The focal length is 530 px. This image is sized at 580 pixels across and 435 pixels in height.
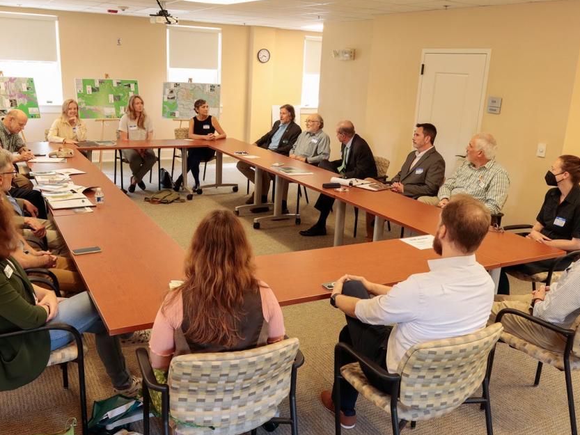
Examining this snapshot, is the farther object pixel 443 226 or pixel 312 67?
pixel 312 67

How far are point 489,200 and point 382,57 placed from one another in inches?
140

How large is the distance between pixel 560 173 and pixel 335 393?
2.27 meters

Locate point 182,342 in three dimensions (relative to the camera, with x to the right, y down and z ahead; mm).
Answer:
(-369, 429, 1808)

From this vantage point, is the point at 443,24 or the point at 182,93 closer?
the point at 443,24

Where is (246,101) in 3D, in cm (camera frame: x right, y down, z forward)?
(-84, -225, 1017)

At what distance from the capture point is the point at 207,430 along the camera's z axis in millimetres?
1826

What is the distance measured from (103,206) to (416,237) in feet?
7.16

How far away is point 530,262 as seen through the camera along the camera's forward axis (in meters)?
3.43

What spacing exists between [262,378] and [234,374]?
0.15 meters

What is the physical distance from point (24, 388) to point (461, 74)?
5.26 metres

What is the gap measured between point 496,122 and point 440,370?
14.2ft

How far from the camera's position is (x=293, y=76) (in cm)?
1033

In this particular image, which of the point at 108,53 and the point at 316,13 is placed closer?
the point at 316,13

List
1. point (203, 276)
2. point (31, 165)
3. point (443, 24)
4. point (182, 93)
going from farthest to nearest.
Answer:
point (182, 93) → point (443, 24) → point (31, 165) → point (203, 276)

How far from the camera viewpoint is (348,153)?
578cm

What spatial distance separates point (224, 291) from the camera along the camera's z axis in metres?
1.77

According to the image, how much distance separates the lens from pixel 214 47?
9661mm

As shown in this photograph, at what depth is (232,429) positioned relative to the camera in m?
1.86

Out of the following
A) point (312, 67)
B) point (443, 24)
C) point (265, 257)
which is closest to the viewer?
point (265, 257)

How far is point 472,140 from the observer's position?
4.32 m

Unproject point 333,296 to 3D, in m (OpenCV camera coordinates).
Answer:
(0.19, 0.35, 2.33)

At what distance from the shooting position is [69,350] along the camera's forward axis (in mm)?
2280
